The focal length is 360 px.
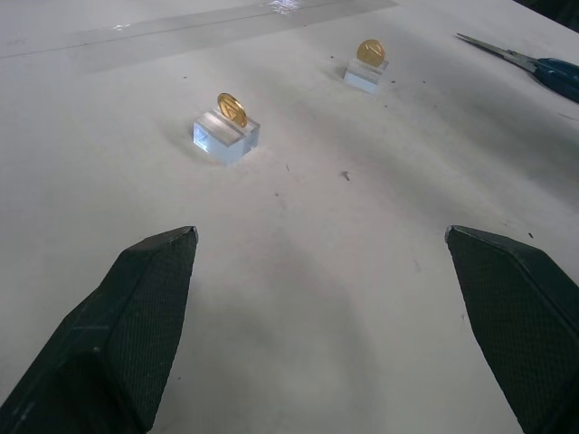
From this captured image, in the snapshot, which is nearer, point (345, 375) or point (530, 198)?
point (345, 375)

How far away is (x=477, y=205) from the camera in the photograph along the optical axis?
0.24m

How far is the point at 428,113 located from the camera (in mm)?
301

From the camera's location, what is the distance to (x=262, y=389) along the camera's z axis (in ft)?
0.44

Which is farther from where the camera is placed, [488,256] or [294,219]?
[294,219]

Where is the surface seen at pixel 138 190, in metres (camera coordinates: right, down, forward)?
(-0.079, -0.015, 0.186)

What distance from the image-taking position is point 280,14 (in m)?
0.36

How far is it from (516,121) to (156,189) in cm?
32.1

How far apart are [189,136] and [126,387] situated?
7.19 inches

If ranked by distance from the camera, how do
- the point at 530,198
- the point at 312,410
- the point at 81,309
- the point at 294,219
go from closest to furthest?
1. the point at 81,309
2. the point at 312,410
3. the point at 294,219
4. the point at 530,198

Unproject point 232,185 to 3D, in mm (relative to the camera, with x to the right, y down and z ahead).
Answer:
(-32, -19, 203)

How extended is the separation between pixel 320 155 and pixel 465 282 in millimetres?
159

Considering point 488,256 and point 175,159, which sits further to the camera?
point 175,159

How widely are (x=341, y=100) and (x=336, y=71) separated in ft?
0.14

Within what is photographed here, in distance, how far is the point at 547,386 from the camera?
6.1cm

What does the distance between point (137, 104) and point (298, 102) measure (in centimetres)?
11.3

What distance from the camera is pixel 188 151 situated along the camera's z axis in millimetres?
213

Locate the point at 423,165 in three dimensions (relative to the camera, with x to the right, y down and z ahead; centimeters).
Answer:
(9.6, -3.8, 25.6)

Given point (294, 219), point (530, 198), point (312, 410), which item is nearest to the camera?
point (312, 410)

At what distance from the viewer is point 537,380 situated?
64 millimetres

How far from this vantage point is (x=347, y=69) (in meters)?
0.30

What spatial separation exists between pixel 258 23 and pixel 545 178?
0.29m

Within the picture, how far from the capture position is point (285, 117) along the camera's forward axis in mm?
255
